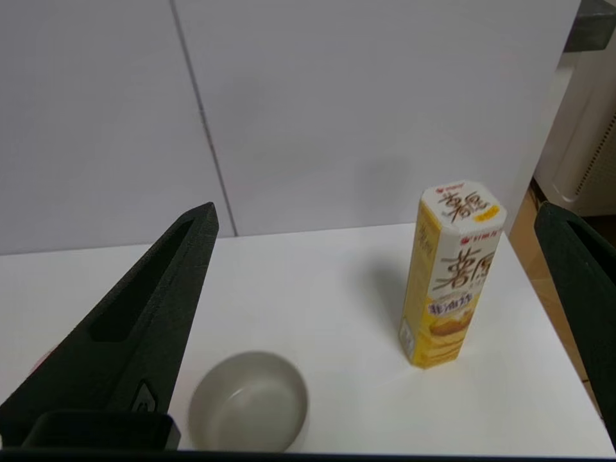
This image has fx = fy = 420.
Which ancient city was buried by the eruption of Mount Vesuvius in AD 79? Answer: Pompeii
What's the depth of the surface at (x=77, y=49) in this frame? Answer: 0.415 metres.
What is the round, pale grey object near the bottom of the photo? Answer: It looks like a plain, empty bowl or cup seen from above.
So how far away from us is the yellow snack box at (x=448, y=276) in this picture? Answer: 0.332 metres.
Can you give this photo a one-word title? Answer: Tabletop
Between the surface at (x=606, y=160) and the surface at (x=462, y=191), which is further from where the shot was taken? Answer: The surface at (x=606, y=160) sits farther back.
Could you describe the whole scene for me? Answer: A robot's dark gripper fingers frame a white tabletop with a light grey panel behind it. A tall carton with yellow and white packaging stands toward the right, and a round, pale grey container sits near the bottom. Part of a wooden-looking floor shows at the far right.
